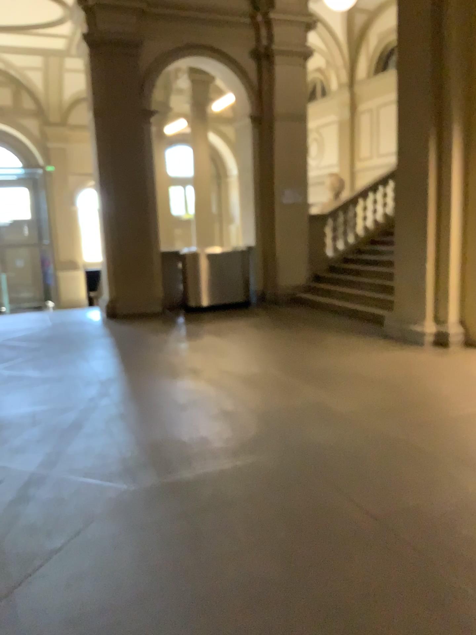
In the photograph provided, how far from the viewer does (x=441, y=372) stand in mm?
4910

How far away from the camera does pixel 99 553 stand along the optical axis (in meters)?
2.43

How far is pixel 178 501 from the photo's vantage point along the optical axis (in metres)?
2.85

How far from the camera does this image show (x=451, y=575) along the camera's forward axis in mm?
2207

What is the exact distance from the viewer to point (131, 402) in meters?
4.42

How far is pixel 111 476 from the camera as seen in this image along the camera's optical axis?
10.4ft

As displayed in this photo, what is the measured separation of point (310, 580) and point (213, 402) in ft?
7.44

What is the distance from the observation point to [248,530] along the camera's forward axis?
2559 mm

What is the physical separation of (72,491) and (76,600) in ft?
3.00

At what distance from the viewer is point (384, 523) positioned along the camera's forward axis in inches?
101

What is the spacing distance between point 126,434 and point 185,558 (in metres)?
1.53

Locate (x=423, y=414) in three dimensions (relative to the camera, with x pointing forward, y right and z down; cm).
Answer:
(394, 134, 72)

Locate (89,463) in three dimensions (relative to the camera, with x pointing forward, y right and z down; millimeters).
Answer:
(3330, -920, 911)

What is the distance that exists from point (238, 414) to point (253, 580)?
75.7 inches

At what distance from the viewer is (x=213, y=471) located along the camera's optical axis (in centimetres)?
319

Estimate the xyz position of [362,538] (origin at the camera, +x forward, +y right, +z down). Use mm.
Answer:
(2467, 560, 1013)
